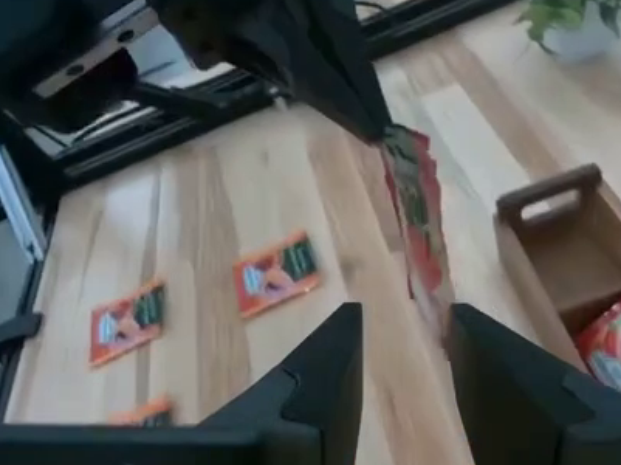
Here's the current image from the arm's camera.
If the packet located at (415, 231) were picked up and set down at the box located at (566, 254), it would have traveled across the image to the right.
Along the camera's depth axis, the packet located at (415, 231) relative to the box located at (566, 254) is closer.
